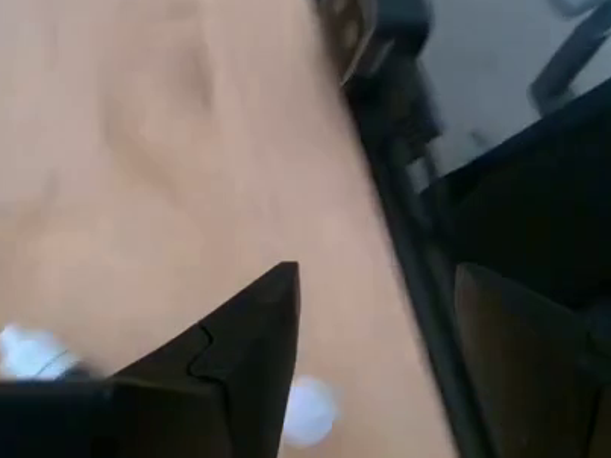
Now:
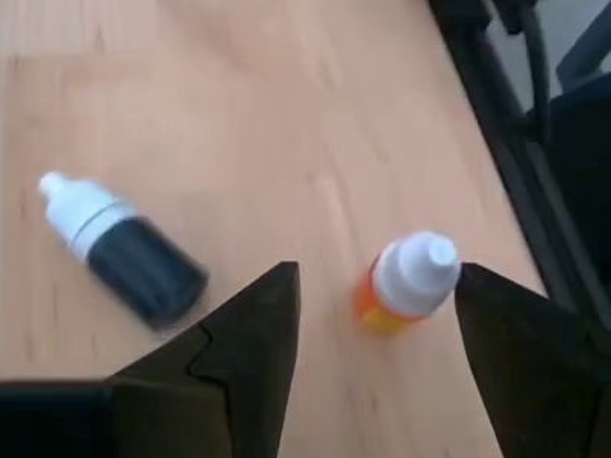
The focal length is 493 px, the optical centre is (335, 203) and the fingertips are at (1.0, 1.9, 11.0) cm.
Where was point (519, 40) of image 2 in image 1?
[419, 163]
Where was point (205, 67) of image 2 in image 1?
[144, 201]
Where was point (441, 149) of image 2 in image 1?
[354, 262]
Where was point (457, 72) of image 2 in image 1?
[374, 183]
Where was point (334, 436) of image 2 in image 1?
out of view
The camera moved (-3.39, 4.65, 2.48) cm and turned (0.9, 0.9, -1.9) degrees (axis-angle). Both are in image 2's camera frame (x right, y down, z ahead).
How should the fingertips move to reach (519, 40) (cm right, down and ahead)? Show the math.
Match in image 1: (419, 163)
Lens distortion: small
Without the rotation = (419, 163) rotated by (-0.9, -0.9, 1.9) degrees = (412, 174)
Parallax in y = 174 − 40 = 134 px
Pixels from centre = 174 − 203 = -29 px
Depth = (focal length × move down − pixels from centre × move ahead) / parallax = (493 × 4.65 − (-29) × 2.48) / 134 = (2292.45 − (-71.92)) / 134 = 2364.37 / 134 = 17.6 cm
Right of the camera = (x − centre x) × depth / focal length = (519 − 335) × 17.6 / 493 = 6.6 cm
Down from the camera = (y − centre y) × depth / focal length = (40 − 203) × 17.6 / 493 = -5.8 cm
Offset = (right, down, depth) − fingertips = (6.6, -5.8, 17.6) − (1.0, 1.9, 11.0) = (5.6, -7.7, 6.6) cm
Would closing now pinch that exact spot? no
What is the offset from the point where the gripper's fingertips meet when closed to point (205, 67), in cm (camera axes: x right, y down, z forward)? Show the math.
Match in image 1: (144, 201)
Lens distortion: small
Without the rotation = (144, 201) rotated by (-0.9, -0.9, 1.9) degrees = (135, 202)
Parallax in y = 202 − 67 = 135 px
Pixels from centre = 202 − 203 = -1 px
Depth = (focal length × move down − pixels from centre × move ahead) / parallax = (493 × 4.65 − (-1) × 2.48) / 135 = (2292.45 − (-2.48)) / 135 = 2294.93 / 135 = 17.0 cm
Right of the camera = (x − centre x) × depth / focal length = (205 − 335) × 17.0 / 493 = -4.5 cm
Down from the camera = (y − centre y) × depth / focal length = (67 − 203) × 17.0 / 493 = -4.7 cm
Offset = (right, down, depth) − fingertips = (-4.5, -4.7, 17.0) − (1.0, 1.9, 11.0) = (-5.5, -6.6, 6.0) cm
Would closing now pinch that exact spot? no
